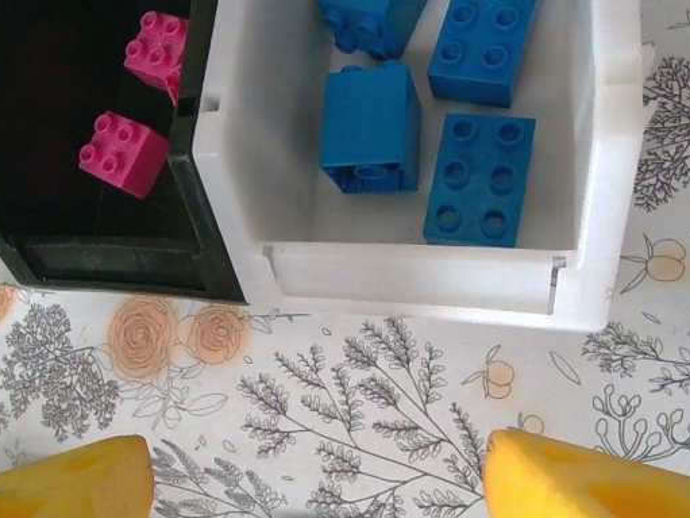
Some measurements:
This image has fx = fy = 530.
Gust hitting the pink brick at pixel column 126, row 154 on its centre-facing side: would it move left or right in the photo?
left
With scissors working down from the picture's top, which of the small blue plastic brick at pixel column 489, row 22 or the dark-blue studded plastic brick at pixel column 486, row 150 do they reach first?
the small blue plastic brick
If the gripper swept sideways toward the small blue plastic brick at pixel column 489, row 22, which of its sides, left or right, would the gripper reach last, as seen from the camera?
right
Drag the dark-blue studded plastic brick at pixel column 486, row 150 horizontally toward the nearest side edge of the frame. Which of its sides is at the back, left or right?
left
